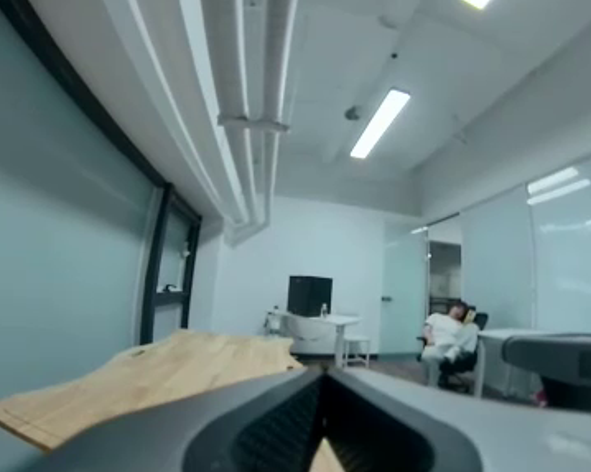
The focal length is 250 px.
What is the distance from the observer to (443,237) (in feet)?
13.180

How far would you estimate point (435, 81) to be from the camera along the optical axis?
2.468m

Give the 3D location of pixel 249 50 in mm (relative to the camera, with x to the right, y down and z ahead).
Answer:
(-457, -1737, 2028)

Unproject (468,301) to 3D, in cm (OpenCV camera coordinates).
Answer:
(247.1, 94.0, 300.3)

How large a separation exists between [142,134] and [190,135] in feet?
1.339

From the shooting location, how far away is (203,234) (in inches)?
111.30

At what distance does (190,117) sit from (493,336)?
2962mm

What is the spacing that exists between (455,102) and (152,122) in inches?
137.78

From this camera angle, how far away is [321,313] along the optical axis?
2865mm

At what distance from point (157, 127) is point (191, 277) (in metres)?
1.900

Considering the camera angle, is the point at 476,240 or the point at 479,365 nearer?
the point at 479,365

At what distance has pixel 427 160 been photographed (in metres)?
4.395

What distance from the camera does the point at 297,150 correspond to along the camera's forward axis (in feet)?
14.046

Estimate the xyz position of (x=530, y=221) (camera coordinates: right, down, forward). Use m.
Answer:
(2.685, -0.201, 2.145)

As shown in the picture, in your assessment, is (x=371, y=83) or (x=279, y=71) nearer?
(x=279, y=71)

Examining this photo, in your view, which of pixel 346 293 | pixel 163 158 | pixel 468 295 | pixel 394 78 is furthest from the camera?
pixel 346 293

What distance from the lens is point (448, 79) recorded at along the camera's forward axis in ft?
7.874

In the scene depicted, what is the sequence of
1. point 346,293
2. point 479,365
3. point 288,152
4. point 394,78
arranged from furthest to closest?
point 288,152, point 346,293, point 394,78, point 479,365

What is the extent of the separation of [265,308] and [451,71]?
403.8 cm

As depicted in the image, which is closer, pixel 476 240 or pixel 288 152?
pixel 476 240

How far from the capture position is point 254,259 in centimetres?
388.4

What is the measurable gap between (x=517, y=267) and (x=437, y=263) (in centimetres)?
187.0

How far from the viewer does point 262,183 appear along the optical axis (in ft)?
13.094
